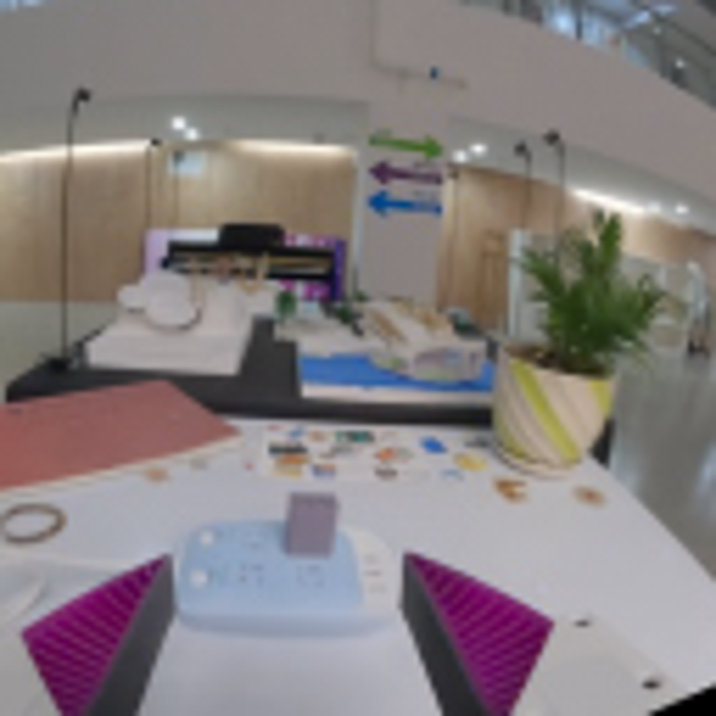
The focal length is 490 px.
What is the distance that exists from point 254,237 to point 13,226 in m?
3.666

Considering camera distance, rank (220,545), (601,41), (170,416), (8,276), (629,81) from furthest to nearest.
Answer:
(8,276) > (601,41) > (629,81) > (170,416) > (220,545)

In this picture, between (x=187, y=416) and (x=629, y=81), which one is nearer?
(x=187, y=416)

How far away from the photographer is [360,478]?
583mm

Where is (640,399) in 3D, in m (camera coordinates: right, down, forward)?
(2.725, 0.361, 4.087)

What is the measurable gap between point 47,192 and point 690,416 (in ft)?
24.330

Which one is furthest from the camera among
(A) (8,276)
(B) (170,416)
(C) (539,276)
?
(A) (8,276)

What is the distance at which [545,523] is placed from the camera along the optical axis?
51.9 centimetres

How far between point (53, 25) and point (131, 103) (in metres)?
1.151

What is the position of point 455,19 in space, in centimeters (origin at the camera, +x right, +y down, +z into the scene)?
(89.8, -273.4, 319.8)

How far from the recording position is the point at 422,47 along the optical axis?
3.253 m

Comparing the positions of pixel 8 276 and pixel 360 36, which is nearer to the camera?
pixel 360 36

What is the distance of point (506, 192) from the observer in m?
5.729

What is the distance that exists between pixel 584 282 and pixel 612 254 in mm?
97

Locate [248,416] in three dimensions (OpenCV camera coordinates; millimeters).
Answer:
(-191, 103, 844)

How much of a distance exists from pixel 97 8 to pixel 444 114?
301.5 cm

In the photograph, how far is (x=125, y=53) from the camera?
3.020 metres

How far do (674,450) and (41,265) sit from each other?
6817 millimetres

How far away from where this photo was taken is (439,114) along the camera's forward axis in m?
3.461

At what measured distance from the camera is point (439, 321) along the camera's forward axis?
4.745 ft

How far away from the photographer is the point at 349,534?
1.395ft

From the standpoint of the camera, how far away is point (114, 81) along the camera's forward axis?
3089 mm

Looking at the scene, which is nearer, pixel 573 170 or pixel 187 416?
pixel 187 416
